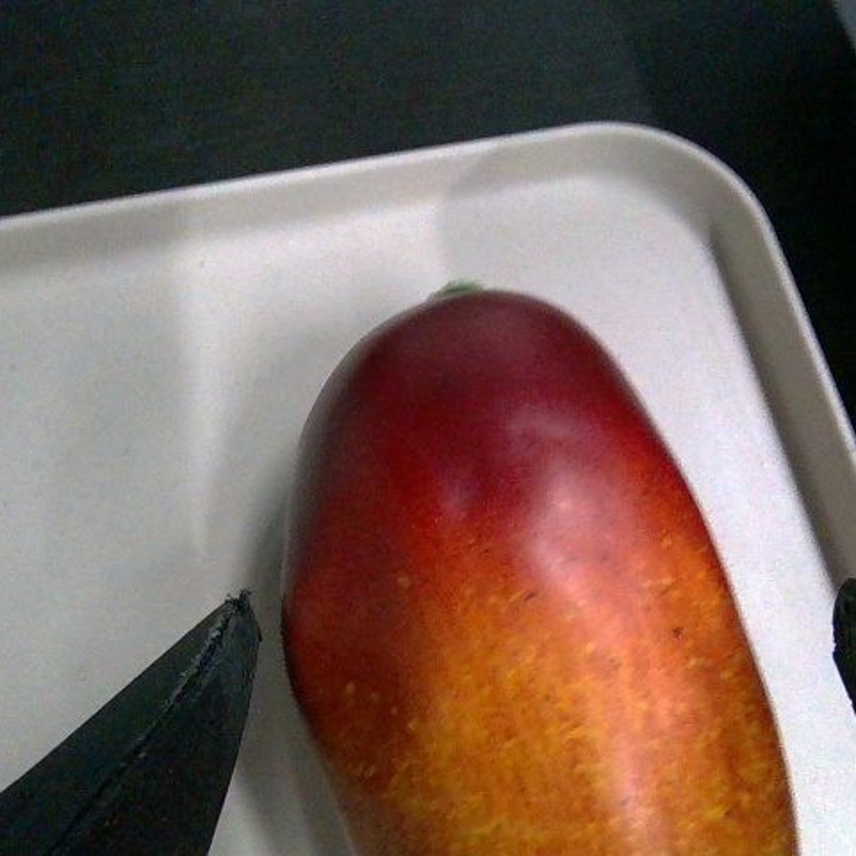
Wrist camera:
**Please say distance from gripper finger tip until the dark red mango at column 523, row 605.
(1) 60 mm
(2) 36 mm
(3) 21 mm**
3

